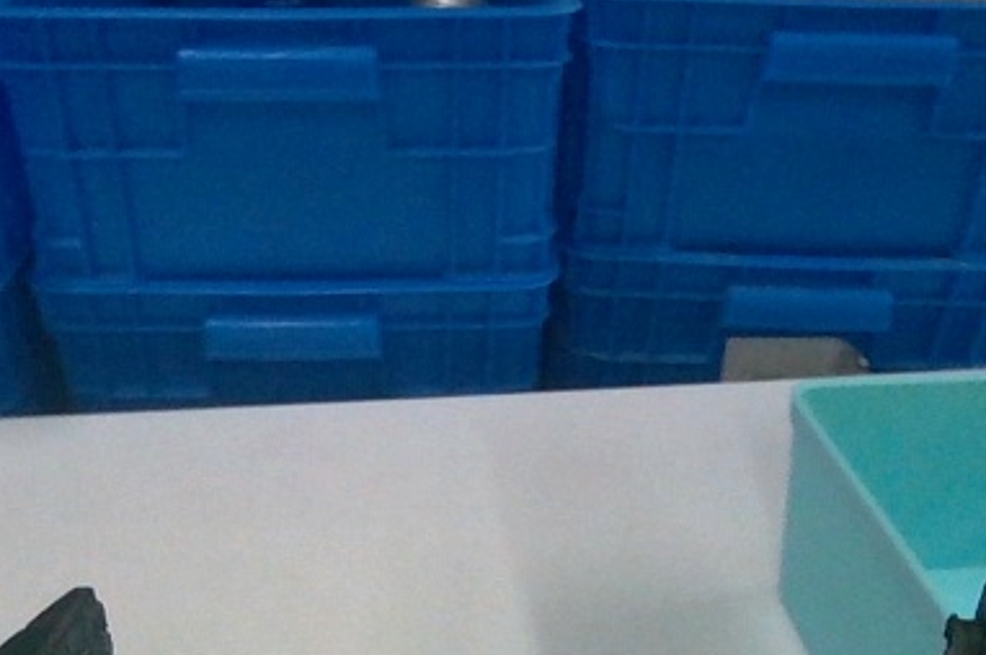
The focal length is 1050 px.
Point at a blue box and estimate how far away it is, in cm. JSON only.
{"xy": [367, 135], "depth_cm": 57.1}
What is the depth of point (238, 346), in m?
0.620
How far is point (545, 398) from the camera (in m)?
0.604
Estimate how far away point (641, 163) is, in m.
0.632
